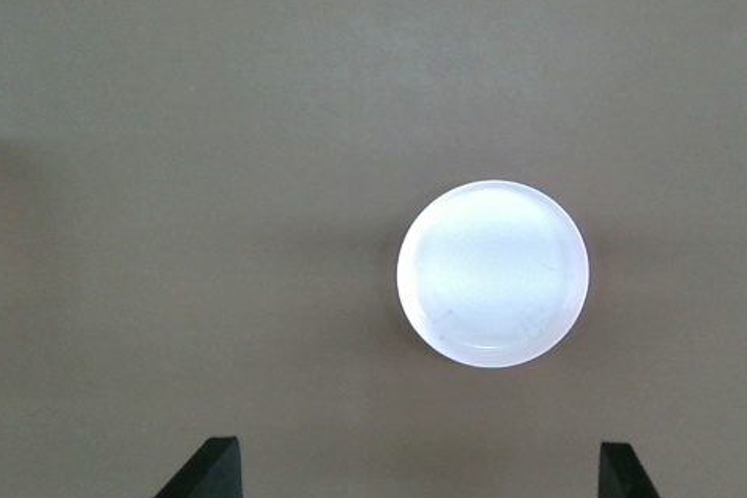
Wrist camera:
how far is the pink-white plate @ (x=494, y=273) away from the gripper tips
Use centimeters. Answer: Approx. 44.0 centimeters
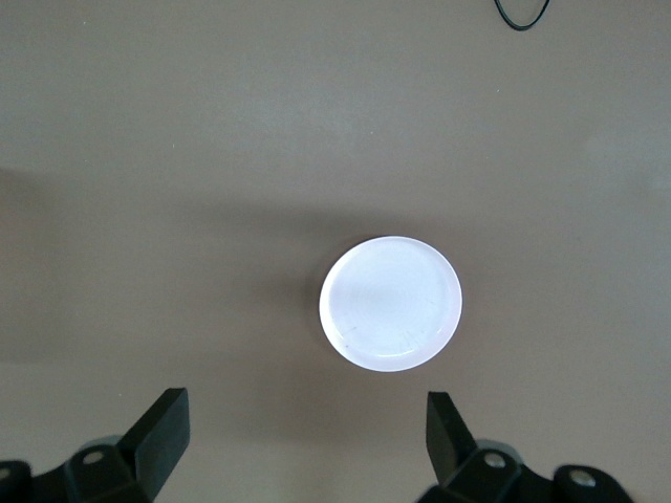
how far is the pink plate @ (x=390, y=304) away from the gripper tips
Use centimeters. Answer: Approx. 38.3 centimeters
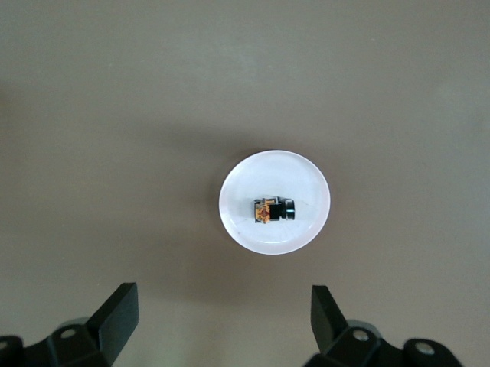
how far is the plate @ (x=276, y=238) away from the gripper tips
Use centimeters. Answer: Approx. 36.8 centimeters
